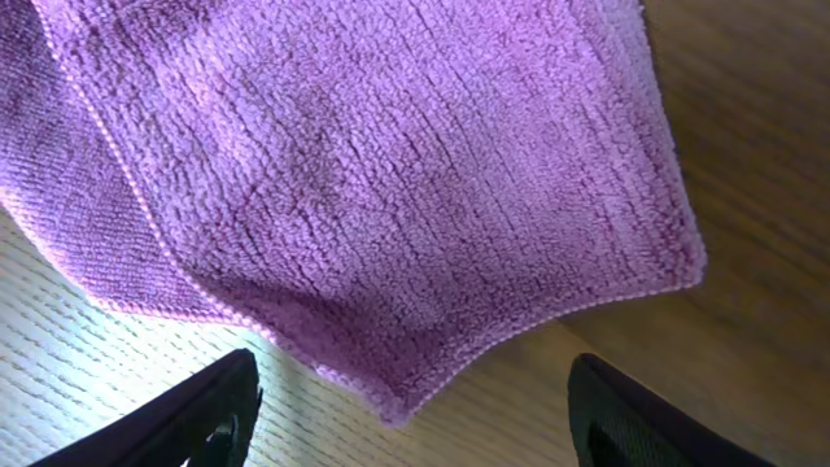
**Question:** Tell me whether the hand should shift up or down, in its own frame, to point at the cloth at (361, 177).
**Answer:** Up.

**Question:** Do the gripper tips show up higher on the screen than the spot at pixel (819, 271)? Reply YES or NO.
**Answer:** NO.

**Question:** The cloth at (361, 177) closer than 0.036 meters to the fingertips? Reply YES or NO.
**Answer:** NO.

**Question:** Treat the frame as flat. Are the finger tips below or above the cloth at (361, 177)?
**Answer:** Below.

